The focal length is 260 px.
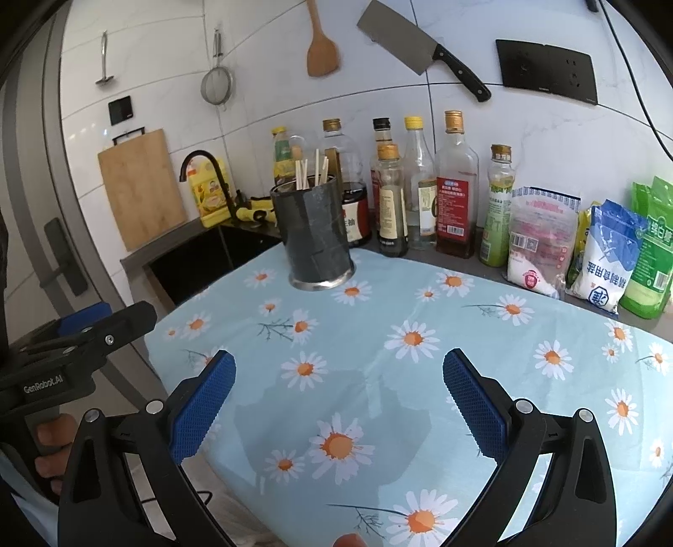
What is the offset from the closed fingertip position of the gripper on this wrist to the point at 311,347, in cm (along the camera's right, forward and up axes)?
(-3.1, 18.3, -4.7)

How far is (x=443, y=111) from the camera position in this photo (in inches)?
14.01

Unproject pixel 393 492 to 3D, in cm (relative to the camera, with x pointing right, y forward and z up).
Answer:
(4.7, 15.4, -17.4)

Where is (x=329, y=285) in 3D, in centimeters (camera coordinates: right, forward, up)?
(-1.0, 41.4, -0.9)

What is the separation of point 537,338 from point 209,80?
3.538 ft

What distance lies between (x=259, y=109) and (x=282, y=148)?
20.3 cm

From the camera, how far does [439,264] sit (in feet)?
1.40

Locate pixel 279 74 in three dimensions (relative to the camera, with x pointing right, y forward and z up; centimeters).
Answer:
(-14.9, 51.2, 54.0)

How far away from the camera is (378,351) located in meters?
0.29

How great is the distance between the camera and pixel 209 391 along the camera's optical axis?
3.36 inches

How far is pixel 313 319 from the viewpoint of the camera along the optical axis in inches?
14.03

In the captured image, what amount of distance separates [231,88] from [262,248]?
1.834 ft

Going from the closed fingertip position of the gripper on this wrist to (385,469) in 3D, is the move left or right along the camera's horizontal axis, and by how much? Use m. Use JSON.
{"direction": "right", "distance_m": 0.041}

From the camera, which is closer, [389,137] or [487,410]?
[487,410]

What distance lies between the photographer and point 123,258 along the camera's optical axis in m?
0.66

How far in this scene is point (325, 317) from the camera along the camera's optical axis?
35.6 cm

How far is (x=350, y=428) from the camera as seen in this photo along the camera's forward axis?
215 millimetres

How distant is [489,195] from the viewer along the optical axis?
0.35 meters

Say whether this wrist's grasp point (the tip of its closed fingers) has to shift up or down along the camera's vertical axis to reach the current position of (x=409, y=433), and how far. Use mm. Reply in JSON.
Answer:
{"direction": "down", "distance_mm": 103}

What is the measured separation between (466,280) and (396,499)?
324mm

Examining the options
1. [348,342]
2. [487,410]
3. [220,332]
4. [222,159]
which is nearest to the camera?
[487,410]

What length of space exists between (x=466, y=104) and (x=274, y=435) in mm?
538

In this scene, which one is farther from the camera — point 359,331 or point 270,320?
point 270,320

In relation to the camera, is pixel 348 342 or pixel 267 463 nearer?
pixel 267 463

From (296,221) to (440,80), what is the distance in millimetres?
355

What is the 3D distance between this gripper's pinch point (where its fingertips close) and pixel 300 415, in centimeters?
14.9

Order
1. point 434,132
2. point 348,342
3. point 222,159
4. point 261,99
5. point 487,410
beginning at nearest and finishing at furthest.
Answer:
point 487,410 < point 348,342 < point 434,132 < point 261,99 < point 222,159
